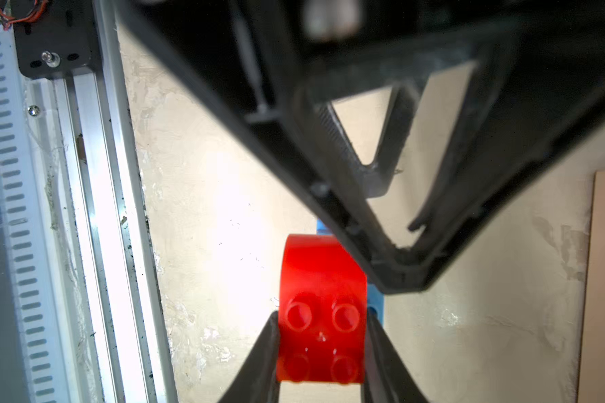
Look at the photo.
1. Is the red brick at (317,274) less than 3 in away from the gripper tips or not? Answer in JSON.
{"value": true}
